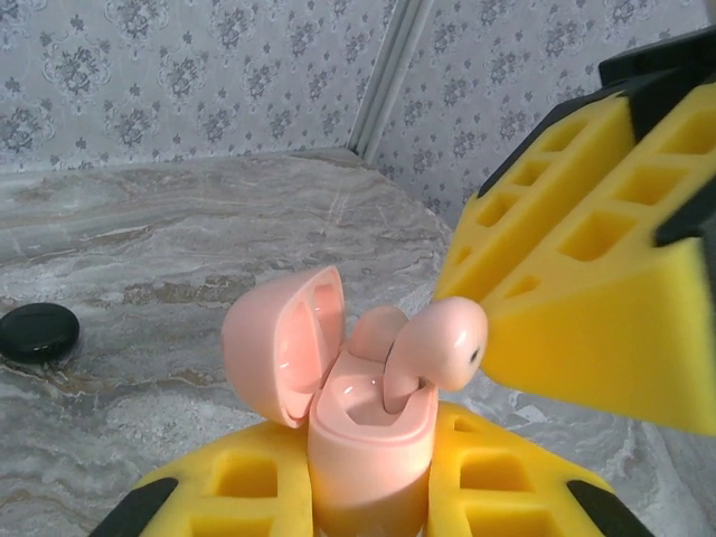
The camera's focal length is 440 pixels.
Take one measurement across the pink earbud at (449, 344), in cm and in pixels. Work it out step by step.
Real span ≈ 1.8 cm
Opposite edges: (385, 367), (487, 331)
Span in pixels = √((487 - 385)² + (367 - 331)²) = 108 px
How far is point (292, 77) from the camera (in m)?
0.66
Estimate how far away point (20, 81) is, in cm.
41.7
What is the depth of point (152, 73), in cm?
50.4
